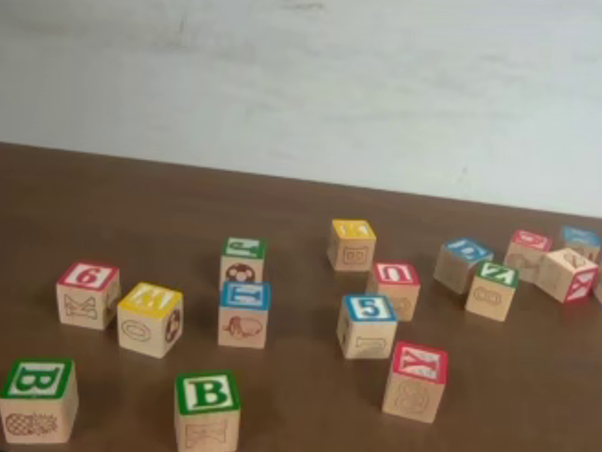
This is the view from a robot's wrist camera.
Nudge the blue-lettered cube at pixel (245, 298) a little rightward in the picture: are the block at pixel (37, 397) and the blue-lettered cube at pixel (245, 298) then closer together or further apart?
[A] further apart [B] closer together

[A]

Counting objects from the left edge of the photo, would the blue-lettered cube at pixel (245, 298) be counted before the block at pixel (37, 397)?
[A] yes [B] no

[B]

